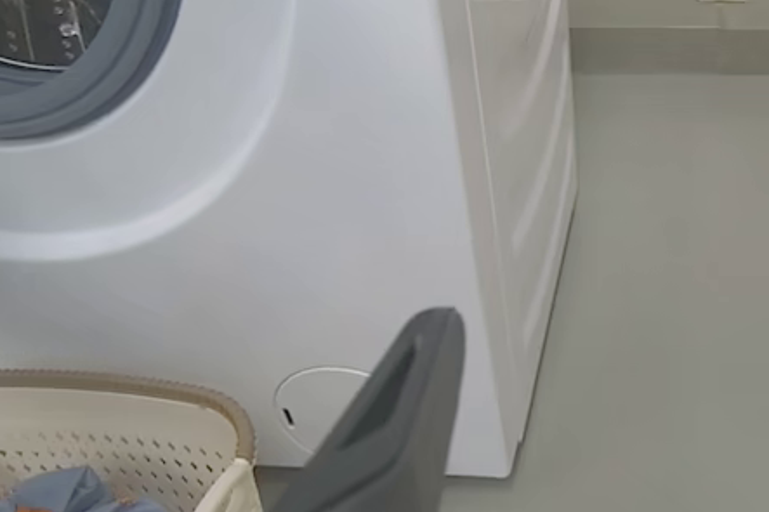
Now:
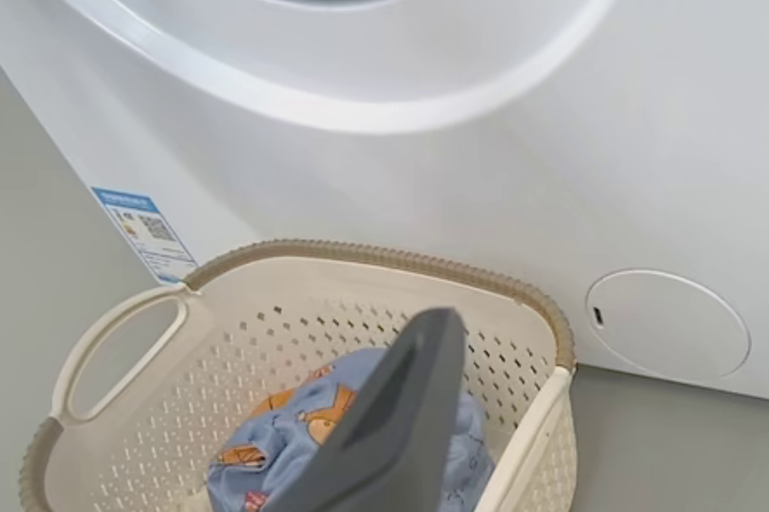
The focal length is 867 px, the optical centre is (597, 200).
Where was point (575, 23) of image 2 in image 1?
[233, 157]
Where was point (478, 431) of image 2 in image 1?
out of view
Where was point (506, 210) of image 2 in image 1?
[185, 326]
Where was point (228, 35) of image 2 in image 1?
out of view
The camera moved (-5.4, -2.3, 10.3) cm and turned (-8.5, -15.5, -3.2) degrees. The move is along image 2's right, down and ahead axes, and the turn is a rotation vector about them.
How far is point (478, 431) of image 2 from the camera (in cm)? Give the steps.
Match in image 1: out of view, so can't triangulate
Depth ≈ 49.8 cm
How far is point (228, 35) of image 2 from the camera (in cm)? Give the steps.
Match in image 1: out of view, so can't triangulate
Depth ≈ 51.2 cm
